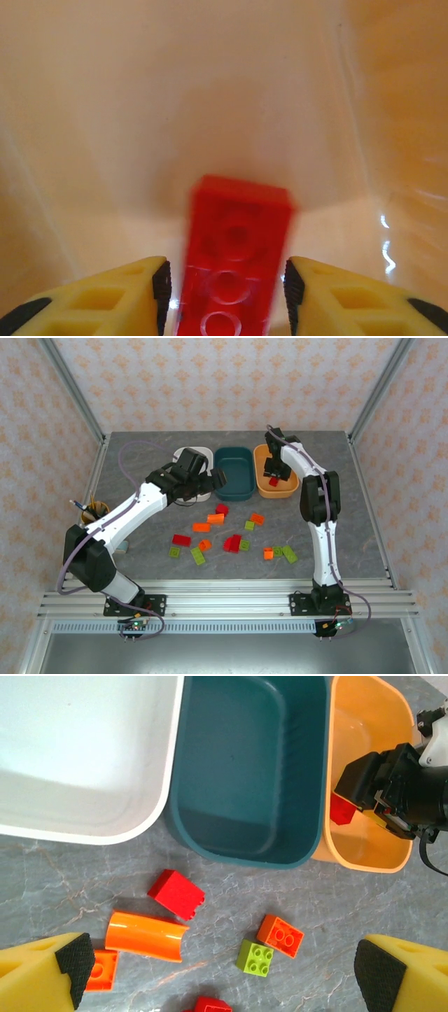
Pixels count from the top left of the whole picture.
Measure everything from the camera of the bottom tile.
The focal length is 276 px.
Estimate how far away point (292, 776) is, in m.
0.332
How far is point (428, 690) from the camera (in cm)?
52.6
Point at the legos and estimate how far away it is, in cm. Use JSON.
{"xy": [280, 934], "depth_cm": 31.5}
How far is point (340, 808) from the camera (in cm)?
36.0
